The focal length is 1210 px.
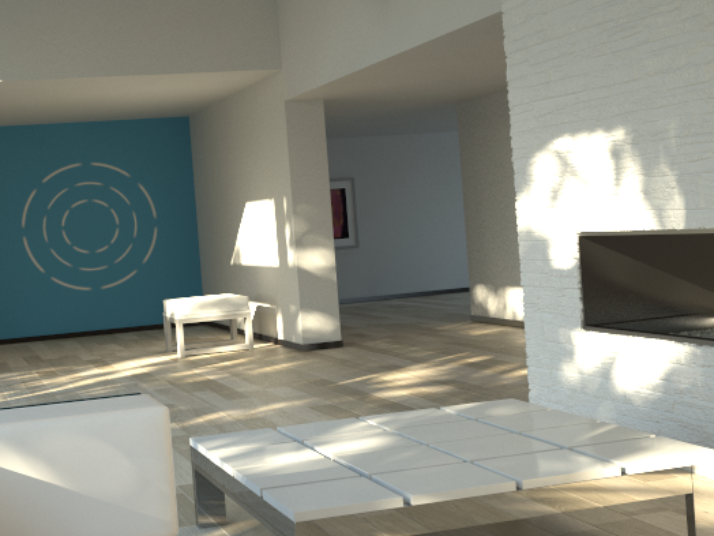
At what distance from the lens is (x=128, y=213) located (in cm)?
1237

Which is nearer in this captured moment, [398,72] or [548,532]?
[548,532]

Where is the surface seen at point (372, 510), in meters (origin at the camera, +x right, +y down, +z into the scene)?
(0.04, 0.61, 3.04)

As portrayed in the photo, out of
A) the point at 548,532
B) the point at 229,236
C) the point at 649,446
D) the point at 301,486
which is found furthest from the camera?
the point at 229,236

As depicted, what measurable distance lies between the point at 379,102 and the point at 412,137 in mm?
4431

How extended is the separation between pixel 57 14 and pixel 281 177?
2151 mm

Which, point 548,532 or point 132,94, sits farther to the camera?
point 132,94

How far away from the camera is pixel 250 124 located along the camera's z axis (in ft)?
33.9

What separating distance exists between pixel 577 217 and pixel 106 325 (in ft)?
26.4

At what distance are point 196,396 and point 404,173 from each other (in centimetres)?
765

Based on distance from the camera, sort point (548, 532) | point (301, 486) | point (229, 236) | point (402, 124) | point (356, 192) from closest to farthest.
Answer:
point (301, 486), point (548, 532), point (229, 236), point (402, 124), point (356, 192)

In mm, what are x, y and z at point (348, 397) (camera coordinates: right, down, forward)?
(-54, 732, 6871)

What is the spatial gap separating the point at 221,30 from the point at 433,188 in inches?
234

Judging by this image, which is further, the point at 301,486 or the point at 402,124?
the point at 402,124

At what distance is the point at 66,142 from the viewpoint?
39.8ft

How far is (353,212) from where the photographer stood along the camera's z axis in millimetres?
14360

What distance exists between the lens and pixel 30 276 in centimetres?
1203

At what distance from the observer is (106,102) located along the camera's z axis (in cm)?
1063

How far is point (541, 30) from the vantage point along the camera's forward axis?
524 centimetres

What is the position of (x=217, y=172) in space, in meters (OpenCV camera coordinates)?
(-1.35, -0.92, 11.60)

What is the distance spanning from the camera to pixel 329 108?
406 inches

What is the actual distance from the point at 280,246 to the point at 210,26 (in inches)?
73.0

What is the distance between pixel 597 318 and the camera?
516 cm
